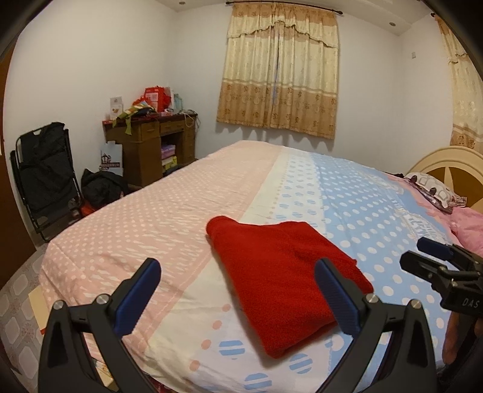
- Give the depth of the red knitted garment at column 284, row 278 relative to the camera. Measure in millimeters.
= 209
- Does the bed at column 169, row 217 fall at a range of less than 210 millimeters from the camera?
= no
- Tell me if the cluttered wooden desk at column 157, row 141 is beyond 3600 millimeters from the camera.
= no
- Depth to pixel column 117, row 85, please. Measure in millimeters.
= 1404
